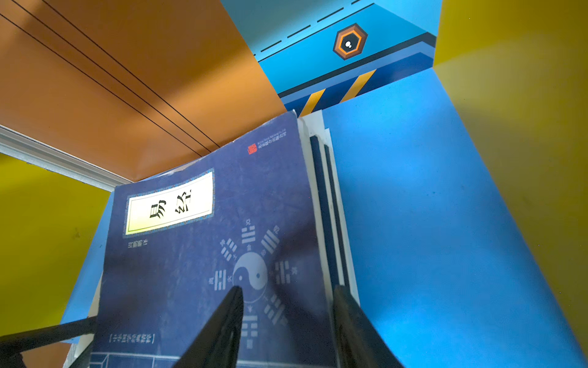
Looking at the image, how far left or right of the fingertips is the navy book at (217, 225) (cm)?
4.5 cm left

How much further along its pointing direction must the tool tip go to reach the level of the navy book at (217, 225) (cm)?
5.0 cm

